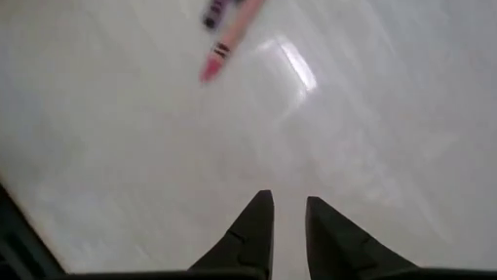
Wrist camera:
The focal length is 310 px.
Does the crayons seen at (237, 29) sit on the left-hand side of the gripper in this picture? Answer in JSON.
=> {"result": true}
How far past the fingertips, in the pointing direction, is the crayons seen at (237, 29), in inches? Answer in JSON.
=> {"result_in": 4.2}
